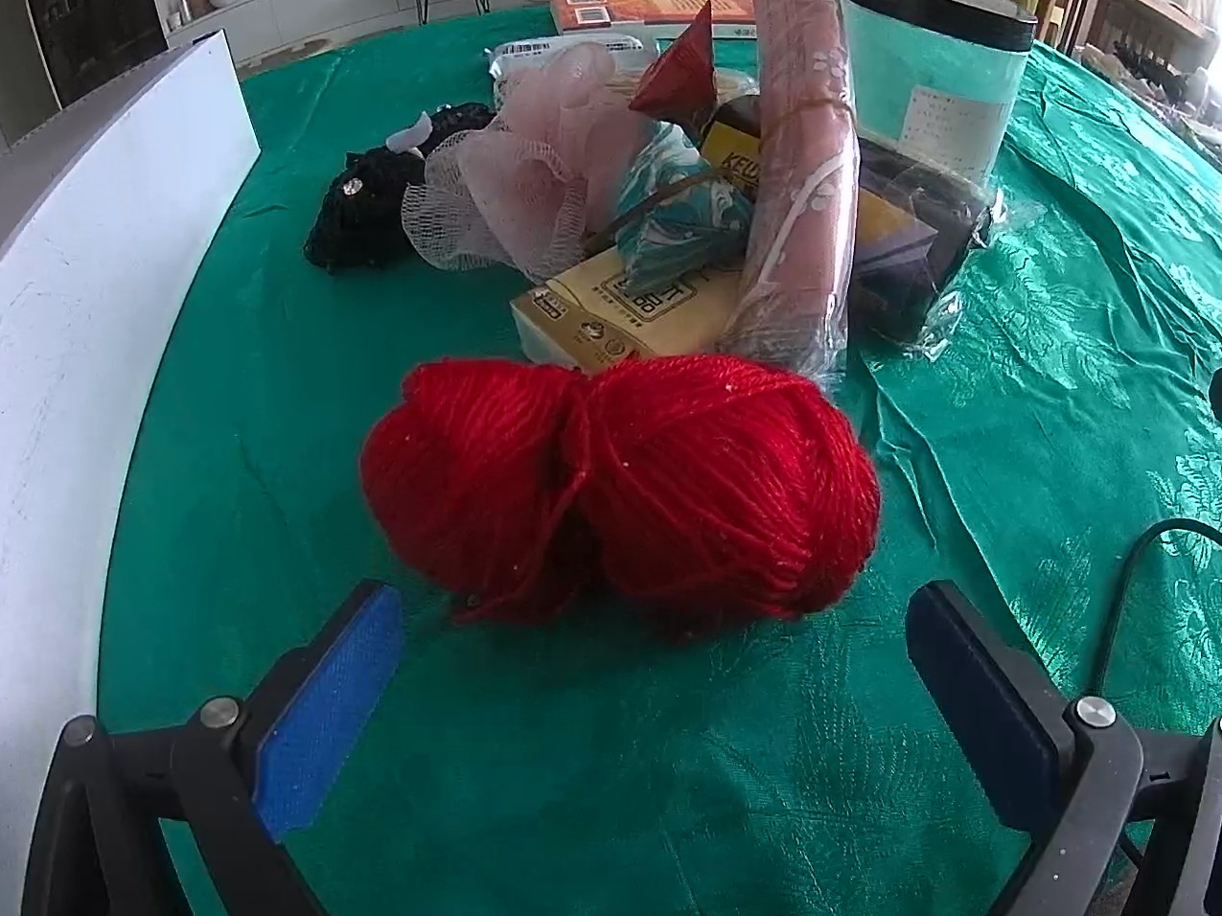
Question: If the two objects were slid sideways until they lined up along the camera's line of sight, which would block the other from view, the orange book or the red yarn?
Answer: the red yarn

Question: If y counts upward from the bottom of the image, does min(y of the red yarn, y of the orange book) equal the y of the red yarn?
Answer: yes

